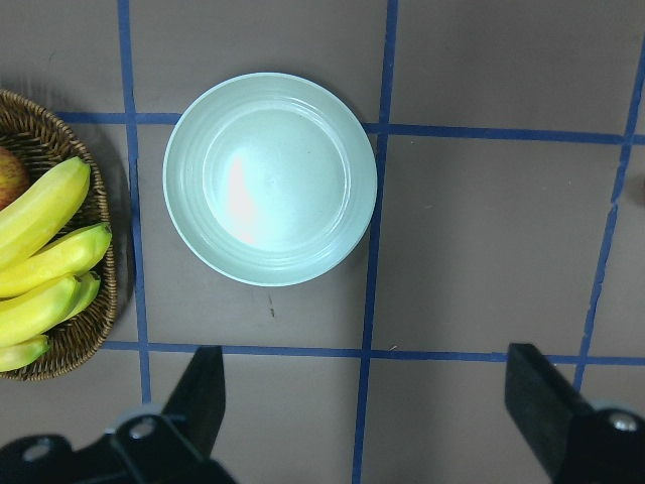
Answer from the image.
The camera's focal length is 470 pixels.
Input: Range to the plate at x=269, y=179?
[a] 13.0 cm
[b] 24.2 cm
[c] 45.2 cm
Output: c
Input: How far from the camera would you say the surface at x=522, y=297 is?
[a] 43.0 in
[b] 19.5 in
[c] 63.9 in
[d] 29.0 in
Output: b
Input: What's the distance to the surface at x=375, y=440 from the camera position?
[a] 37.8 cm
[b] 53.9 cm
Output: b
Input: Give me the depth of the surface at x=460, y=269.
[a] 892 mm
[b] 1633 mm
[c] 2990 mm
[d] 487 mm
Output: d
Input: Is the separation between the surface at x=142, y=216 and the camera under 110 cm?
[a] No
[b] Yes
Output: b
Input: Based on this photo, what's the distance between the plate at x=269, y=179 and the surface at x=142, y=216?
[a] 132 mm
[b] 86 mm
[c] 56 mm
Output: a
